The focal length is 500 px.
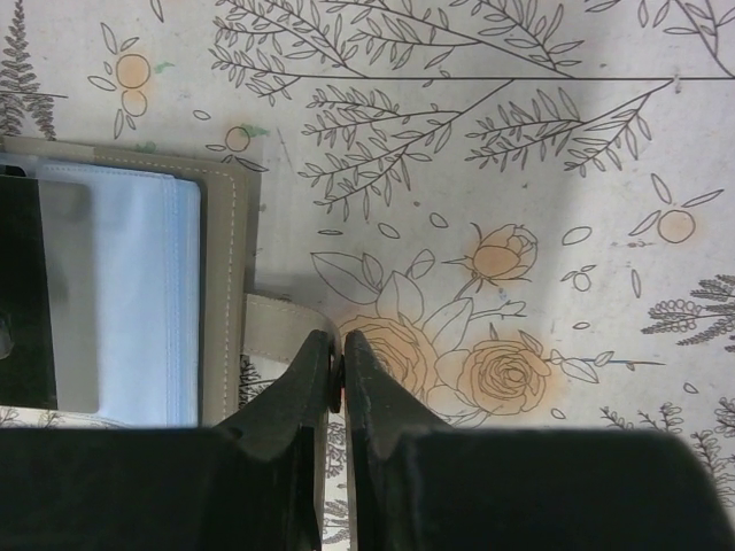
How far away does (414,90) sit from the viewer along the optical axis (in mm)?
146

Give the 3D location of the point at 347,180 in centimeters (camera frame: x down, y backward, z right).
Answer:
(-2.9, -15.5, -0.7)

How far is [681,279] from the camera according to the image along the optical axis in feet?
0.472

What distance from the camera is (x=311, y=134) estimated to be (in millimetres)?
154

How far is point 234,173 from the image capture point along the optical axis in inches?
6.23

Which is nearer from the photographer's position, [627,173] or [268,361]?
[627,173]

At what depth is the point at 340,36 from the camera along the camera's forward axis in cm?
14.6

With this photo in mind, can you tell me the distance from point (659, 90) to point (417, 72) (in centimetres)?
6.4

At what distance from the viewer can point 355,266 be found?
0.161 meters

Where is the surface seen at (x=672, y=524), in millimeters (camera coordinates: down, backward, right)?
(15, -30, 18)

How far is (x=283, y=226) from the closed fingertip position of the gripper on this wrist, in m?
0.043

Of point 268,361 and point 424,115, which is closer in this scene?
point 424,115

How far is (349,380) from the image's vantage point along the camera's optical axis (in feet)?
0.341

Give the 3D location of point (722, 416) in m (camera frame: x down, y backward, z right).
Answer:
(0.041, -0.150, 0.104)

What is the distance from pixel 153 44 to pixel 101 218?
59mm

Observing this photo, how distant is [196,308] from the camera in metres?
0.161

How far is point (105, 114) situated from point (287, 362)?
0.347ft

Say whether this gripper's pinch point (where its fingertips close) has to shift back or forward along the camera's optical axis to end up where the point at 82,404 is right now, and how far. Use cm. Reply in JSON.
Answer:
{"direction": "forward", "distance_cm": 2.9}

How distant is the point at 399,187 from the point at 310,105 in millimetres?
37

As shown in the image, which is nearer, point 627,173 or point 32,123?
point 627,173

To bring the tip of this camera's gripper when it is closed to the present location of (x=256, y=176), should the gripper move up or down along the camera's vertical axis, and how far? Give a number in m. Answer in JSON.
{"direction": "up", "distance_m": 0.052}

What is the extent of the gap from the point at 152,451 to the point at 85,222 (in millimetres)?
152

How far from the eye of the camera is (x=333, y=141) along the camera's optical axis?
15.3 centimetres

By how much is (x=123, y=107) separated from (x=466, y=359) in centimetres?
14.2

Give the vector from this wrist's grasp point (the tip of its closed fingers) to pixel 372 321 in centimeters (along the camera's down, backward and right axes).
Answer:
(-0.5, -1.5, 1.1)
